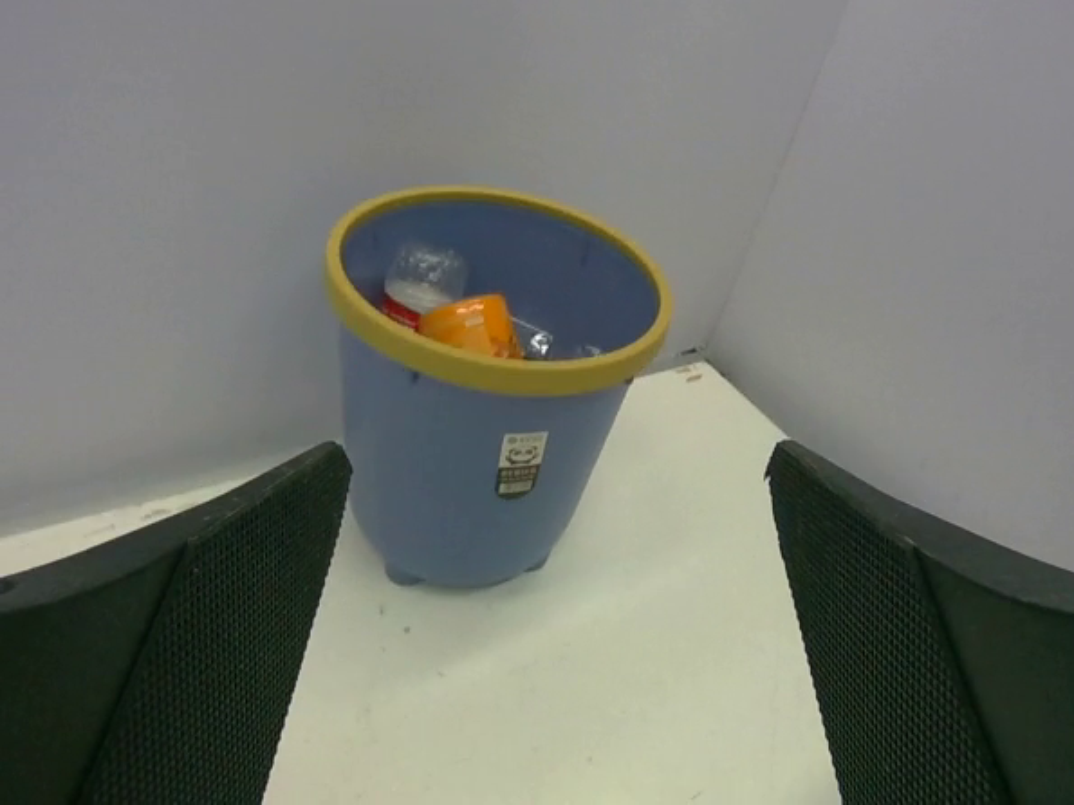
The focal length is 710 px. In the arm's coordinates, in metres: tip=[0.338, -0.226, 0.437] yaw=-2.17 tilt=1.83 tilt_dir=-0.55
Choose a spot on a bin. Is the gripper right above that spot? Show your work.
Bin: pixel (475, 448)
Where the gripper would land: below the image
Offset right in the image ~ -0.019 m
Offset up in the image ~ 0.249 m
Image right, in the arm's axes = (cos(yaw), sin(yaw)) = (cos(-2.17), sin(-2.17)) = (-0.564, -0.826)
Image up, in the arm's axes = (-sin(yaw), cos(yaw)) = (0.826, -0.564)
Move = offset right * image right + offset up * image up = -0.019 * (-0.564, -0.826) + 0.249 * (0.826, -0.564) = (0.216, -0.125) m
Goal = tip + move = (0.338, -0.226) + (0.216, -0.125) = (0.554, -0.351) m
Distance to move = sqrt(0.216**2 + (-0.125)**2) = 0.250 m
Lined up (within 0.02 m)? 0.250 >= 0.02, so no
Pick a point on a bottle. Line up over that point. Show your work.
Bottle: pixel (426, 273)
Where the gripper would land: below the image
Offset right in the image ~ -0.080 m
Offset up in the image ~ 0.389 m
Image right, in the arm's axes = (cos(yaw), sin(yaw)) = (cos(-2.17), sin(-2.17)) = (-0.564, -0.826)
Image up, in the arm's axes = (-sin(yaw), cos(yaw)) = (0.826, -0.564)
Move = offset right * image right + offset up * image up = -0.080 * (-0.564, -0.826) + 0.389 * (0.826, -0.564) = (0.366, -0.153) m
Goal = tip + move = (0.338, -0.226) + (0.366, -0.153) = (0.704, -0.379) m
Distance to move = sqrt(0.366**2 + (-0.153)**2) = 0.397 m
Lined up before the move (within 0.02 m)? 0.397 >= 0.02, so no
